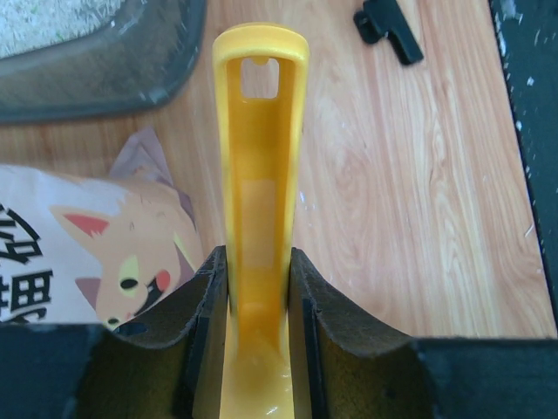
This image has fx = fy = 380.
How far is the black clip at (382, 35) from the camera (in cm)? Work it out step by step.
Real size ≈ 4.1 cm
Opposite edges: (367, 43), (407, 23)
Size in pixels = √((407 − 367)² + (43 − 23)²) = 45 px
Depth = focal length × real size ÷ size in pixels = 380 × 4.1 ÷ 45 = 34.6 cm
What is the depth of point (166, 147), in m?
0.355
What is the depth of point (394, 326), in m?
0.349
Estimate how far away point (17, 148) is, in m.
0.354
